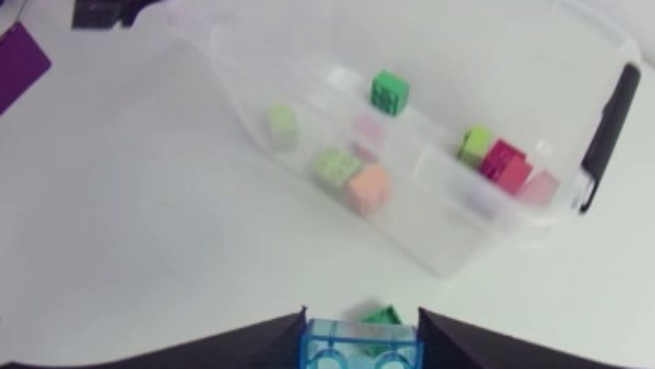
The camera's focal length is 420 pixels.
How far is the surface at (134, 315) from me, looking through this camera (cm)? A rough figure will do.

approximately 33 centimetres

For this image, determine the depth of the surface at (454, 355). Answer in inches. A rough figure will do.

approximately 3 inches

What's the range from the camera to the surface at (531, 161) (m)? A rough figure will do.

approximately 0.35 metres

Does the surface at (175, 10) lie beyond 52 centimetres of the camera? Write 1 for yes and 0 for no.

0

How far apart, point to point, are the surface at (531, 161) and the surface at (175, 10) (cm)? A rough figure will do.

approximately 32 centimetres

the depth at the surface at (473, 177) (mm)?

approximately 170 millimetres

